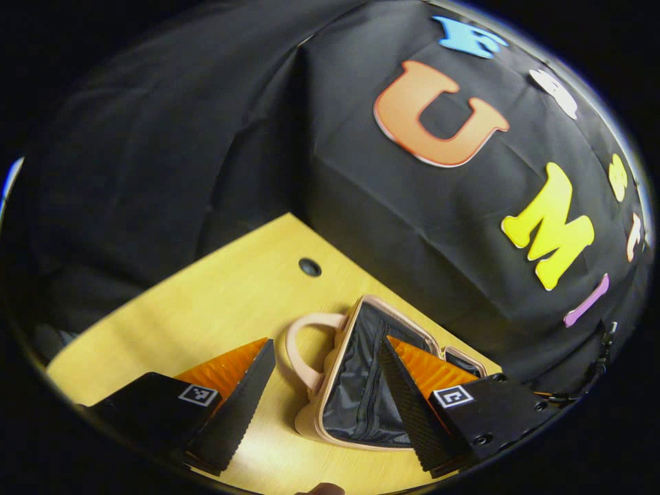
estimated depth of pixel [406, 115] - 37.1 centimetres
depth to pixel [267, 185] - 52.2 centimetres
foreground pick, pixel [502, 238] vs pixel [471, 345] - Pixel [502, 238]
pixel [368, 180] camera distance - 45.4 centimetres
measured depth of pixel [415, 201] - 44.9 centimetres
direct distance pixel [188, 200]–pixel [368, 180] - 43.0 centimetres
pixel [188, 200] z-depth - 43.8 centimetres
